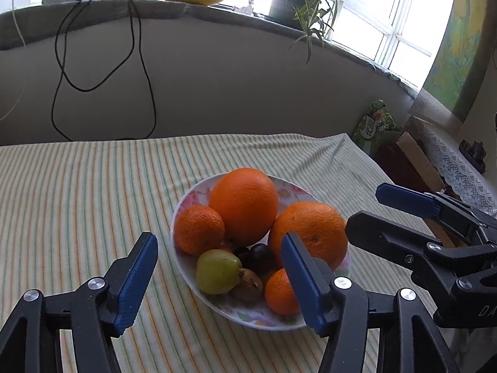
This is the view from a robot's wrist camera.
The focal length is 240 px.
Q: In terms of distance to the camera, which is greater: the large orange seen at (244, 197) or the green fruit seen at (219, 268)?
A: The large orange
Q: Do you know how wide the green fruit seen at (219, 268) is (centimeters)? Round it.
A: 3 cm
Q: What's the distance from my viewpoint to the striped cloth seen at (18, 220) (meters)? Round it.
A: 0.18 m
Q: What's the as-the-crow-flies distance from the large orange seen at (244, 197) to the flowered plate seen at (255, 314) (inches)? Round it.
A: 4 in
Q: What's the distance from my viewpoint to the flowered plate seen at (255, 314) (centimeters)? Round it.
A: 15 cm
